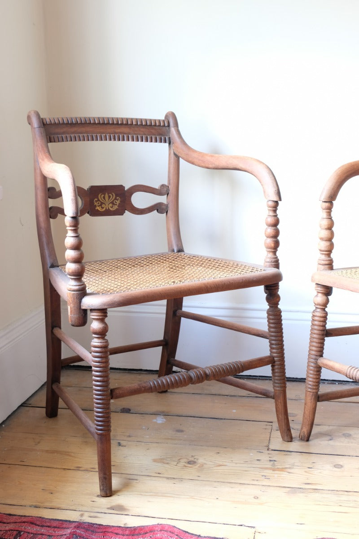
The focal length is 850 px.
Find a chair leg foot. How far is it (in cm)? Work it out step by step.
Location: (102, 398)
Opposite edges: (97, 309), (105, 495)
Span in pixels = √((105 - 97)² + (495 - 309)²) = 186 px
True span ≈ 43.8 cm
Distance from the camera = focal length × true span / span in pixels = 850 × 43.8 / 186 = 200.2 cm
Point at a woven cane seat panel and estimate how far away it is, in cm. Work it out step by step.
Location: (159, 272)
Opposite edges: (63, 270), (264, 269)
Span in pixels = √((264 - 63)² + (270 - 269)²) = 201 px
True span ≈ 51.4 cm
Distance from the camera = focal length × true span / span in pixels = 850 × 51.4 / 201 = 217.4 cm
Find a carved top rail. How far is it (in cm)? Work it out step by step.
Location: (106, 129)
Opposite edges: (43, 127), (168, 130)
Span in pixels = √((168 - 43)² + (130 - 127)²) = 125 px
True span ≈ 34.9 cm
Distance from the camera = focal length × true span / span in pixels = 850 × 34.9 / 125 = 237.3 cm
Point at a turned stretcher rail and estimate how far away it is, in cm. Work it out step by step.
Location: (190, 377)
Opposite edges: (111, 394), (272, 359)
Span in pixels = √((272 - 111)² + (394 - 359)²) = 165 px
True span ≈ 40.8 cm
Distance from the camera = focal length × true span / span in pixels = 850 × 40.8 / 165 = 210.2 cm
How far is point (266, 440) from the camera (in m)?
2.287
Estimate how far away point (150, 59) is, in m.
2.624
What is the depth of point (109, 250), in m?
2.761
